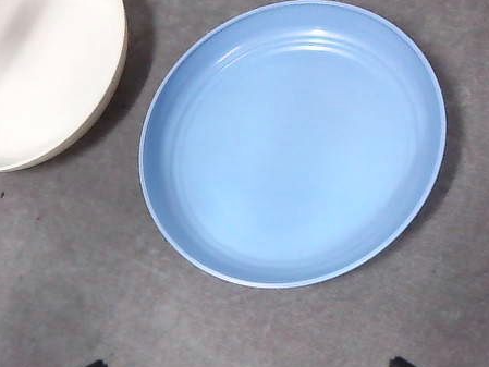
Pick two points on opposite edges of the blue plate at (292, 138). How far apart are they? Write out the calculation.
Actual size ≈ 19.9 cm
Edge pixels: (161, 231), (424, 56)
Size in pixels = sqrt((424 - 161)^2 + (231 - 56)^2) = 316 px
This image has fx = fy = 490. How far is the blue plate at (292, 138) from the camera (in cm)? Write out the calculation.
Depth = focal length * actual size / size in pixels = 490 * 19.9 / 316 = 30.9 cm
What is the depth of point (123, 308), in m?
0.349
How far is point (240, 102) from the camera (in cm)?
35.5
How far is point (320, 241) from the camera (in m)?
0.316
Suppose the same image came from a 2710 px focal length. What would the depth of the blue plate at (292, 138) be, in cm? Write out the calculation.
Depth = focal length * actual size / size in pixels = 2710 * 19.9 / 316 = 170.7 cm
